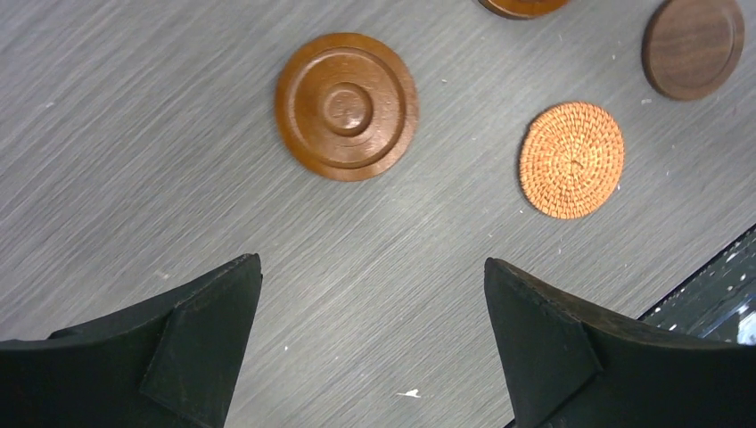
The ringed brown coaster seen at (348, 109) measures 0.107 m across.
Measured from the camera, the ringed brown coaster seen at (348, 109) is 0.293 m away.
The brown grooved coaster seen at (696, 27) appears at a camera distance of 0.317 m.
